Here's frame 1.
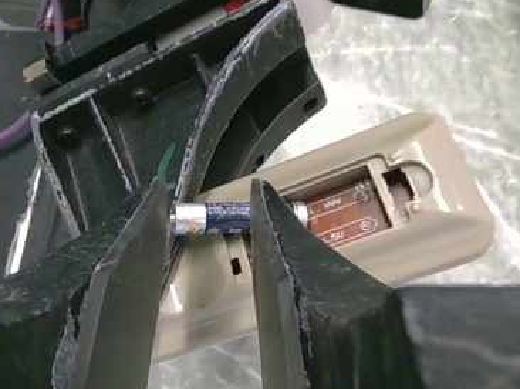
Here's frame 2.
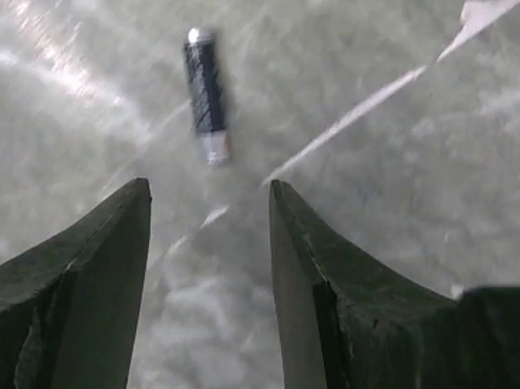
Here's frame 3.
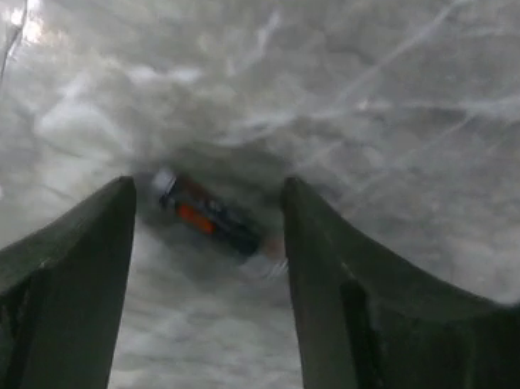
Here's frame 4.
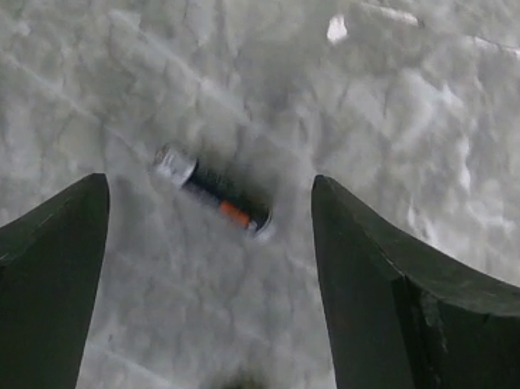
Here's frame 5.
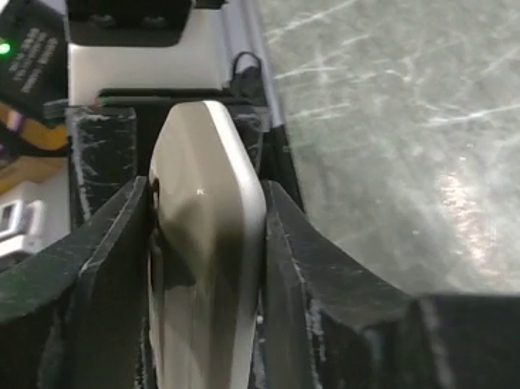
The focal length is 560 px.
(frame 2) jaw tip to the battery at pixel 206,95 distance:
41 mm
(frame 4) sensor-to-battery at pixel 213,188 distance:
170 mm
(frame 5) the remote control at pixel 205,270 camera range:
119 mm
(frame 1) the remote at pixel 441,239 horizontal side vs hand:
right
